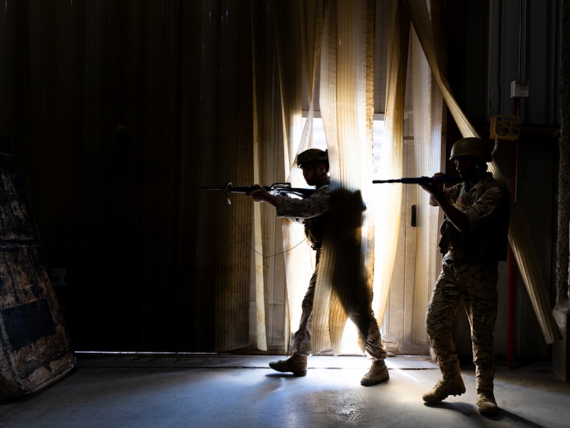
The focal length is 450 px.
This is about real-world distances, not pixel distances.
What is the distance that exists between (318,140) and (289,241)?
2.98 ft

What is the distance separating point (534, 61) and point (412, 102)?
3.51ft

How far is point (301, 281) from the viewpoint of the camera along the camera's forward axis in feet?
11.8

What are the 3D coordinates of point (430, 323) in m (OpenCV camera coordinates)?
(0.95, 0.72, 2.92)

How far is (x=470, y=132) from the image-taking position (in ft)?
10.9

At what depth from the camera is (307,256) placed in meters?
3.60

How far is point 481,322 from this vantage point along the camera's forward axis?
109 inches

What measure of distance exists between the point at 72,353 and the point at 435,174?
292 cm

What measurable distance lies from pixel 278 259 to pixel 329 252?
0.60 metres

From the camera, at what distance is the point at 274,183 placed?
3655 mm

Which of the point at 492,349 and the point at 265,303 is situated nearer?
the point at 492,349

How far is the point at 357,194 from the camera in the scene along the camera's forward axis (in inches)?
130

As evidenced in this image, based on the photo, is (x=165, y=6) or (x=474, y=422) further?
(x=165, y=6)

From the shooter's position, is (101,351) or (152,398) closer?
(152,398)

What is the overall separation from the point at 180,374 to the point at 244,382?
0.49m

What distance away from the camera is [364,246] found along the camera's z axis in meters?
3.35

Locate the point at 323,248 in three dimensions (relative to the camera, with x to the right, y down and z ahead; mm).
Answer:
(281, 254, 3289)

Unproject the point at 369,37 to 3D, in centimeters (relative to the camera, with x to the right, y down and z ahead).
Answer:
(65, -137, 349)

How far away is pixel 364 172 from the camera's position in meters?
3.37

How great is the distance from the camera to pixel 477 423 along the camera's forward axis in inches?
102

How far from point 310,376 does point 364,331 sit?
53 centimetres
